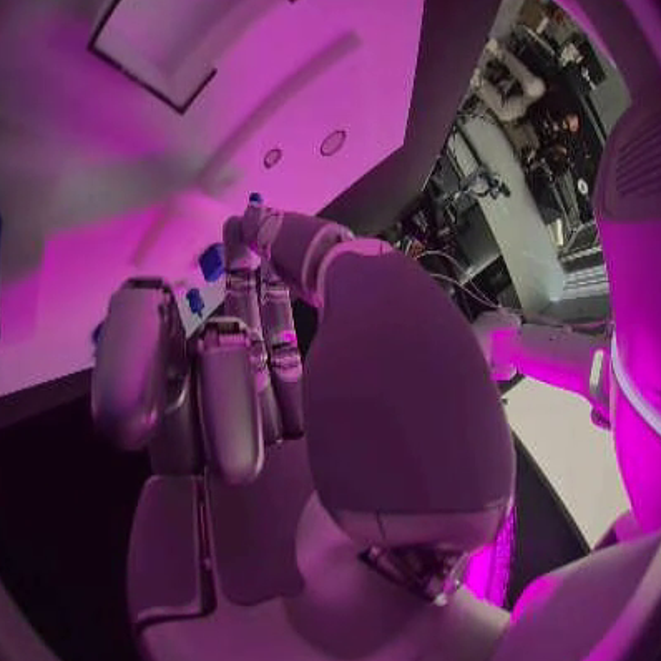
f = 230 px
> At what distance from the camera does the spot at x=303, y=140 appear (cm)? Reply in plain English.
The camera sees the spot at x=303, y=140 at a depth of 12.2 cm.
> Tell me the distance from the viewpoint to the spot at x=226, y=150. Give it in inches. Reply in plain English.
The range from the camera to the spot at x=226, y=150 is 3.8 in.
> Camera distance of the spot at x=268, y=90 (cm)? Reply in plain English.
The spot at x=268, y=90 appears at a camera distance of 8.0 cm.
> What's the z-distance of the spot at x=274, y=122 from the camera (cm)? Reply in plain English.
The range from the camera to the spot at x=274, y=122 is 9.7 cm.
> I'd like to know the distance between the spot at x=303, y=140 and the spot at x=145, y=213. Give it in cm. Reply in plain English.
The spot at x=145, y=213 lies at a distance from the spot at x=303, y=140 of about 10.4 cm.
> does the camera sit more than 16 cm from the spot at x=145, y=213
No.
